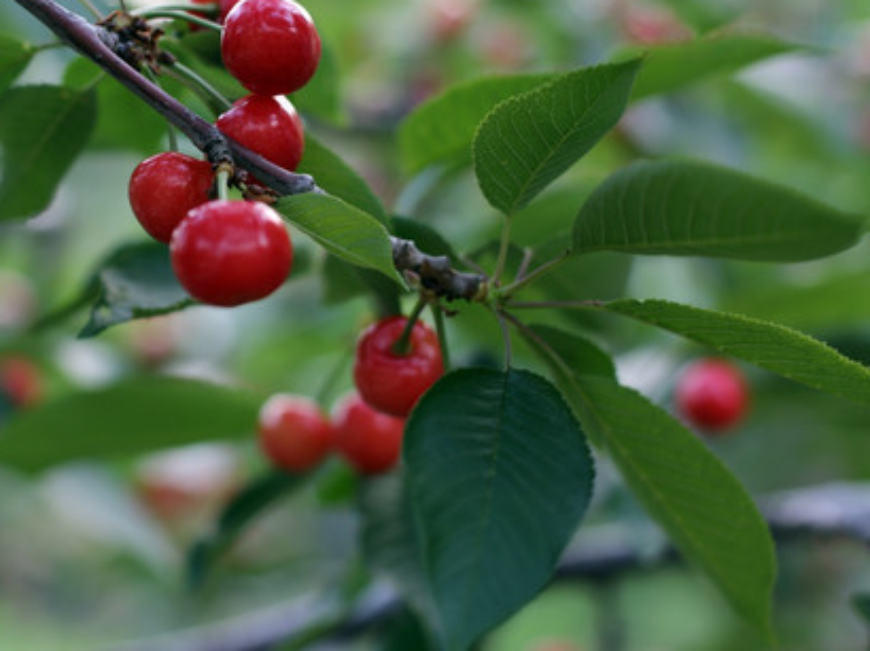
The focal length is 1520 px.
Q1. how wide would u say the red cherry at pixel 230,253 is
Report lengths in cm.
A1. Looks like 2.0 centimeters.

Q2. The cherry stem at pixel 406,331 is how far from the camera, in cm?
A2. It's about 29.2 centimeters away.

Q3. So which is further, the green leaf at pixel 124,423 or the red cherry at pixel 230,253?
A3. Looks like the green leaf.

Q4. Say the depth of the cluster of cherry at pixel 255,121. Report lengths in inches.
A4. It's roughly 10.5 inches from the lens.

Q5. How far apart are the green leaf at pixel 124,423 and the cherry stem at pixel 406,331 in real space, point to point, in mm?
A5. Straight line: 143 millimeters.

